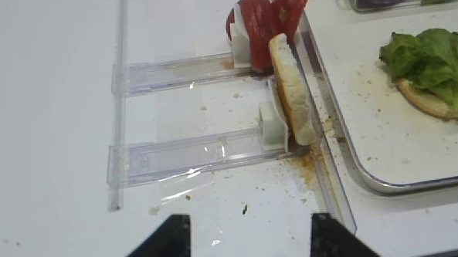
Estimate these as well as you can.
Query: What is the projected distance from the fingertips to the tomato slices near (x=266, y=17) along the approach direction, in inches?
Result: 12.0 inches
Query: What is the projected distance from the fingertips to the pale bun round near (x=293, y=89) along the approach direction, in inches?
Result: 8.4 inches
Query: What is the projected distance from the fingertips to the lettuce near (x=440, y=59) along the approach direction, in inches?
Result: 9.9 inches
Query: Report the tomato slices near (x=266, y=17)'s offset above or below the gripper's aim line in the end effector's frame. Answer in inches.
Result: up by 2.3 inches
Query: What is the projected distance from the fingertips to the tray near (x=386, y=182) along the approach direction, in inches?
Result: 7.5 inches
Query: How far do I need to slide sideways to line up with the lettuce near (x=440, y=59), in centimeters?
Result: right by 17.8 centimeters
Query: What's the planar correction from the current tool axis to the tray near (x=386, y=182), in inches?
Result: right by 4.7 inches, down by 2.9 inches
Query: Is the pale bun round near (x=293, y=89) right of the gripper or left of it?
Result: right
